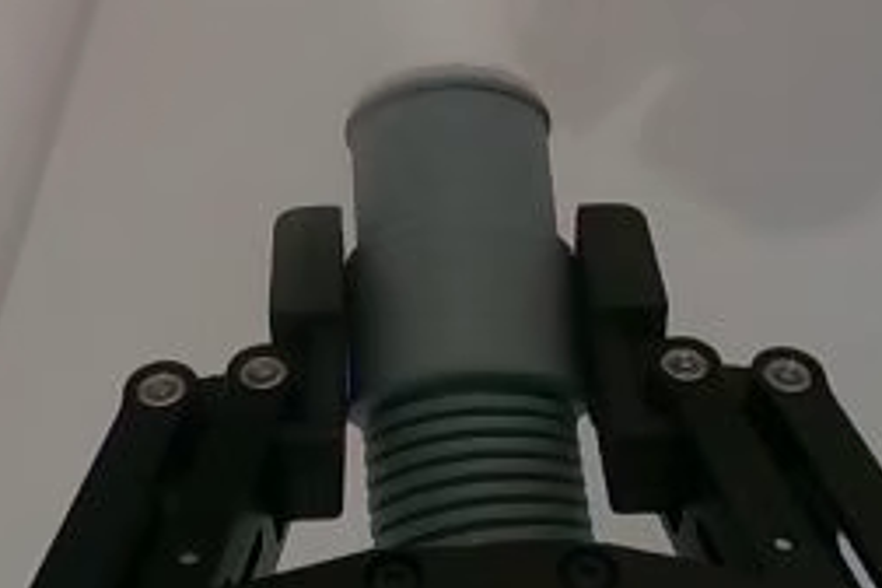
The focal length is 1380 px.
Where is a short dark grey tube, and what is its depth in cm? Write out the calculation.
Location: (453, 215)
Opposite edges: (350, 318), (569, 299)
Size in pixels = sqrt((569 - 350)^2 + (318 - 299)^2) = 220 px
Real size: about 2.5 cm
Distance = focal length * real size / size in pixels = 1380 * 2.5 / 220 = 15.7 cm
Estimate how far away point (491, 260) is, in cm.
15.8
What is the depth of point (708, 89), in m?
0.306
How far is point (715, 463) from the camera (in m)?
0.139
